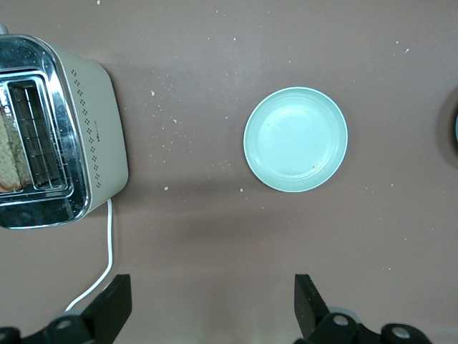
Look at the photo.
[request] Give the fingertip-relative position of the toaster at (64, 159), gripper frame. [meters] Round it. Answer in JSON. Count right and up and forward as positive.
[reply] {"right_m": -0.21, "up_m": 0.07, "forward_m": 0.20}
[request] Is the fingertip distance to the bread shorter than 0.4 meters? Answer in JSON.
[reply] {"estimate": true}
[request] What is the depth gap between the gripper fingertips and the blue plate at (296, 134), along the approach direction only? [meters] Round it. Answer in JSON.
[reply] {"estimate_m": 0.38}
